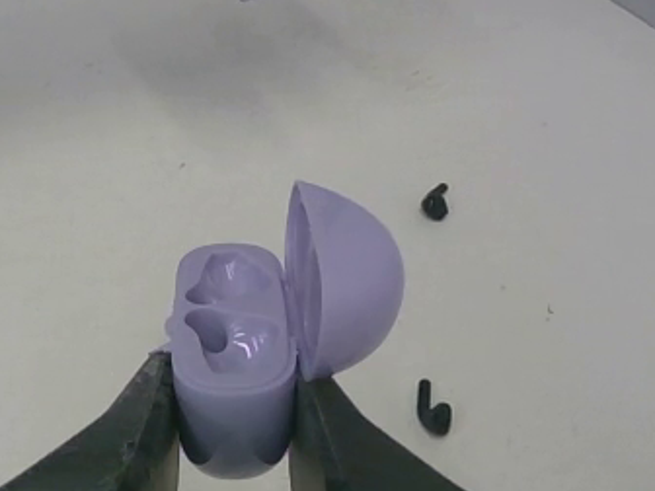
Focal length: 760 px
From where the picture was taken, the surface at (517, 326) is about 42.1 centimetres away.
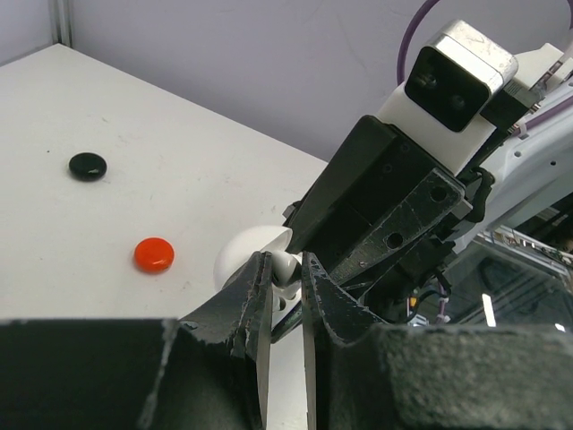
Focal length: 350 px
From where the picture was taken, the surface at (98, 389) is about 3.0 centimetres away.
